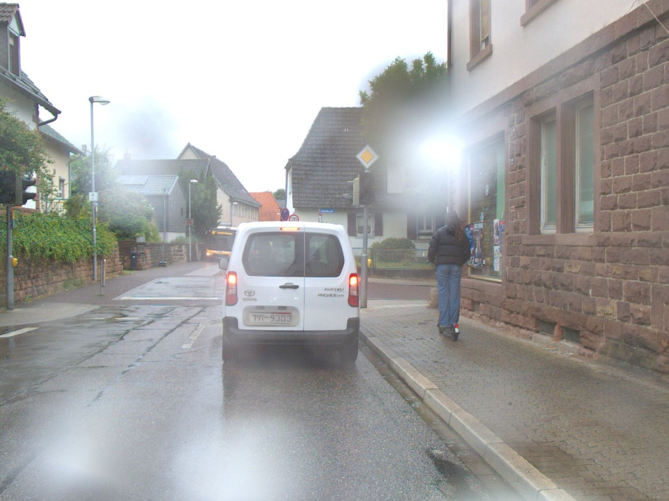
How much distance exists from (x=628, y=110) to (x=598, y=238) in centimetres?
147

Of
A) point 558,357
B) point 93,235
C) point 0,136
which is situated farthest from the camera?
point 93,235

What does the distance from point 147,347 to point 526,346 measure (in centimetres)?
549

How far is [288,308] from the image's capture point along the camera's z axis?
8768 millimetres

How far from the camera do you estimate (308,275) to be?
28.9 feet

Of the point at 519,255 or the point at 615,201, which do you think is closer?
the point at 615,201

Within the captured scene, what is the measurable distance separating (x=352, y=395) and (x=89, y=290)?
50.8 feet

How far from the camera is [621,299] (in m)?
7.89

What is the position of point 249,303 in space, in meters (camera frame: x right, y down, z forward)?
(-1.04, 0.62, 8.73)

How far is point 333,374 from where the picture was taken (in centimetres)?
875

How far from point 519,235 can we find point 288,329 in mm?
4270

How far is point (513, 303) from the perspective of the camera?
36.8 ft

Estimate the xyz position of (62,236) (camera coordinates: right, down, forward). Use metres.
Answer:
(-8.29, -0.40, 21.74)

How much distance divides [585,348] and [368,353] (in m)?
2.66

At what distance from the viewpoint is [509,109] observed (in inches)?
452

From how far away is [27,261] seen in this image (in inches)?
736

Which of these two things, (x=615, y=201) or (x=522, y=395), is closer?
(x=522, y=395)

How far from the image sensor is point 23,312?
1622cm

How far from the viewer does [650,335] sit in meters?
7.25

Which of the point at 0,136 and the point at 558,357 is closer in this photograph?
the point at 558,357

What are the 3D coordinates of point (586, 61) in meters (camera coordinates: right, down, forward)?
(3.07, -2.20, 8.72)

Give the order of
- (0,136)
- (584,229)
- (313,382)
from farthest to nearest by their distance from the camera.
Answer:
1. (0,136)
2. (584,229)
3. (313,382)

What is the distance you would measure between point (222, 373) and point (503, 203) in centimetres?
611
